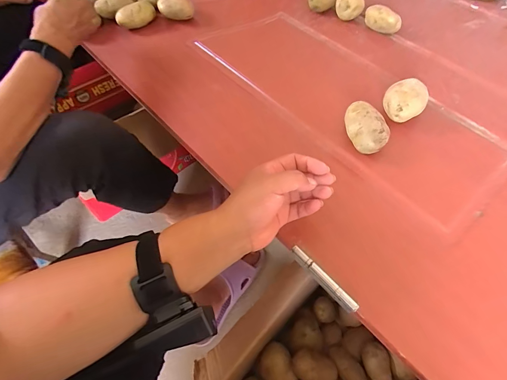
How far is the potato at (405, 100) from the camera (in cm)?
48.9
